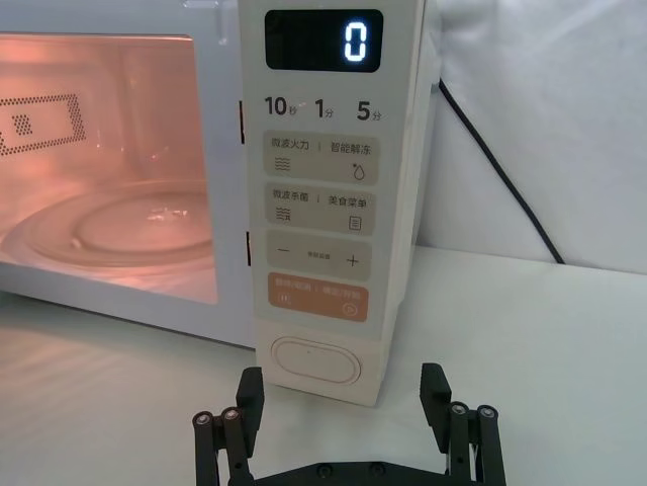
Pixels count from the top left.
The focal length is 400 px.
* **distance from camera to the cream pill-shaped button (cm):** 24.7
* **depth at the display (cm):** 17.2
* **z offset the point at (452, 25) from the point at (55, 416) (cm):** 14.9
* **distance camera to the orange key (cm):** 22.5
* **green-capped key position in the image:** not found
